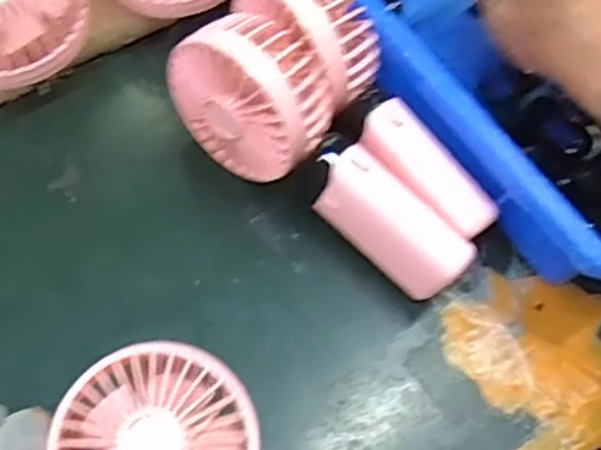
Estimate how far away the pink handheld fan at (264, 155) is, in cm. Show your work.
Edges: (197, 30), (426, 300)
Physical size ≈ 18.8 cm
Size in pixels = √((426 - 197)² + (300 - 30)²) = 354 px
Focal length ≈ 720 px
Depth = focal length × physical size / size in pixels = 720 × 18.8 / 354 = 38.2 cm
